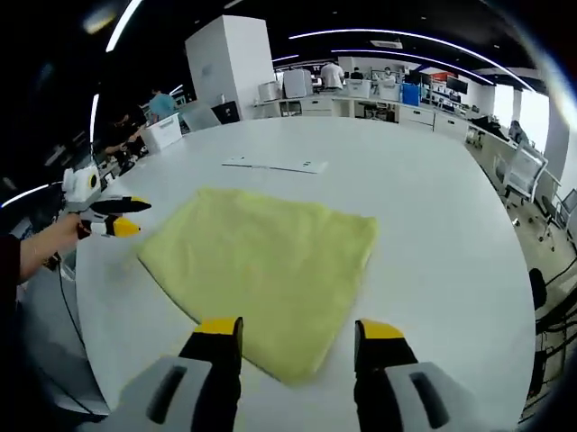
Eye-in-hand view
* **strip (x, y):** (274, 165)
